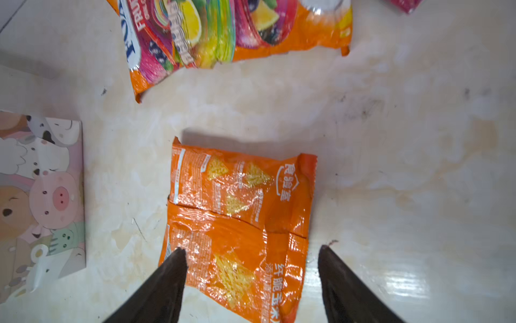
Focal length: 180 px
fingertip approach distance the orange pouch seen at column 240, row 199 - 1.9 inches
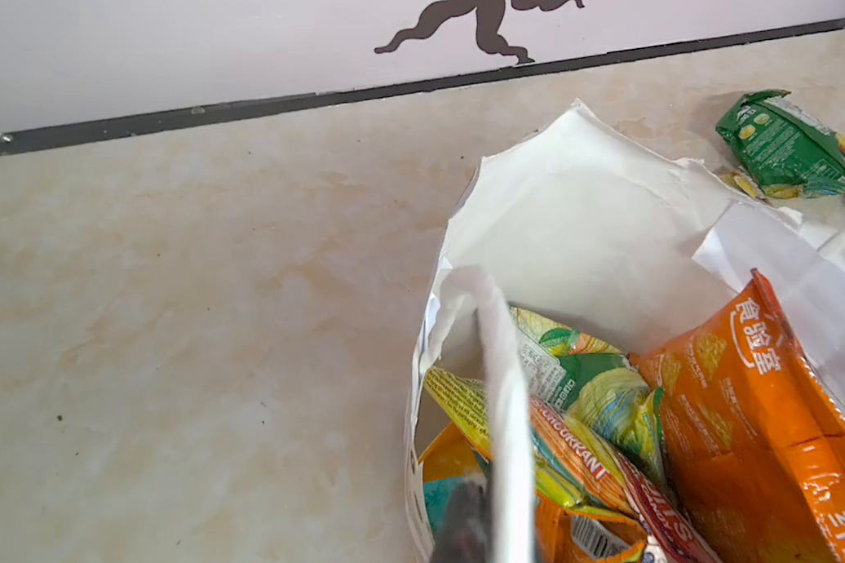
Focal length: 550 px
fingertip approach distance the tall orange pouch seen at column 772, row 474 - 3.2 inches
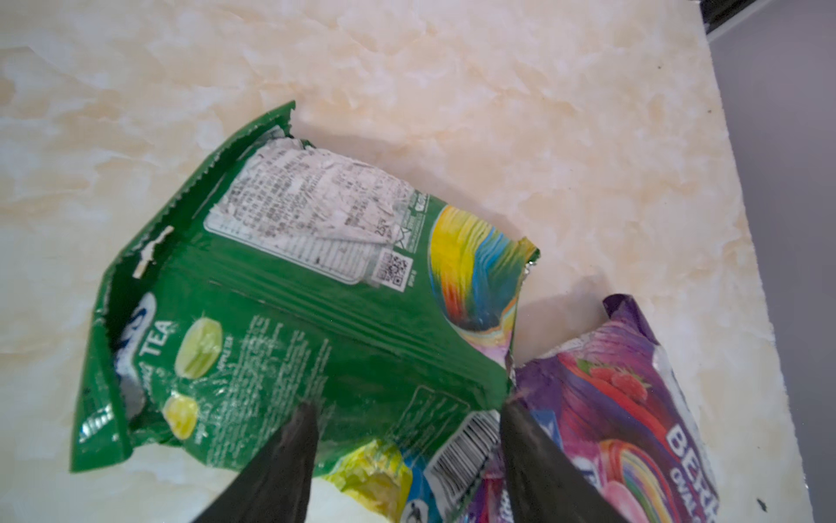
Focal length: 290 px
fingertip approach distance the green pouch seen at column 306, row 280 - 0.7 inches
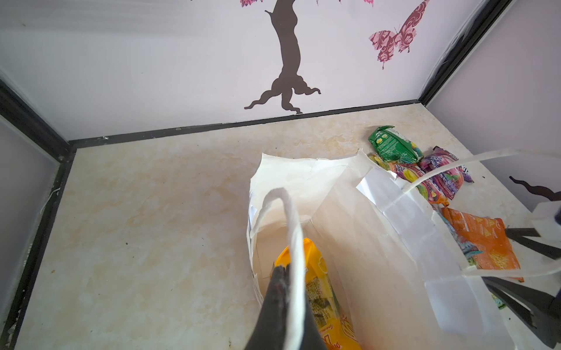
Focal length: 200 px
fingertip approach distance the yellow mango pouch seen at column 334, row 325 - 3.0 inches
